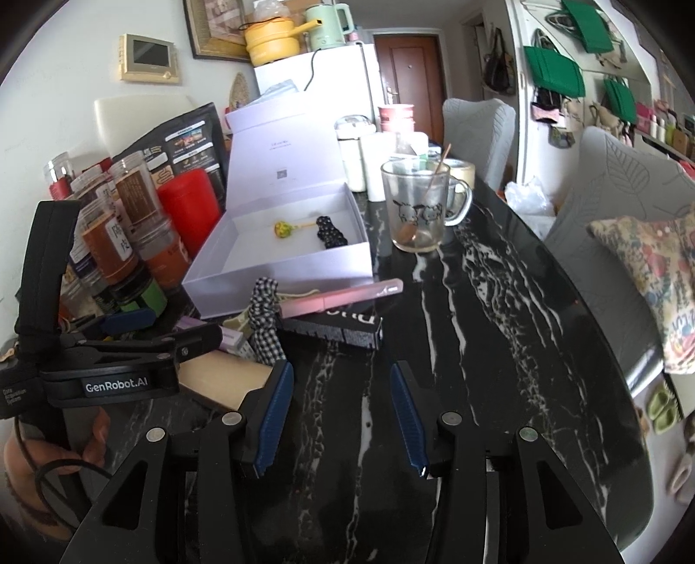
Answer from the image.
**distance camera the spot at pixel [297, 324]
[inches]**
around 10.0 in

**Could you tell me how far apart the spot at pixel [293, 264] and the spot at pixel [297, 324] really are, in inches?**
around 2.5 in

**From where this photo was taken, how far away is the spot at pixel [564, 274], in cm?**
around 26.3 cm

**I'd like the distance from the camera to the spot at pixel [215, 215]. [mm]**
around 413 mm

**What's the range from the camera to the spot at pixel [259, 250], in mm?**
around 408 mm

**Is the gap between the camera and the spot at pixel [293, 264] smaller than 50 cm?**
yes

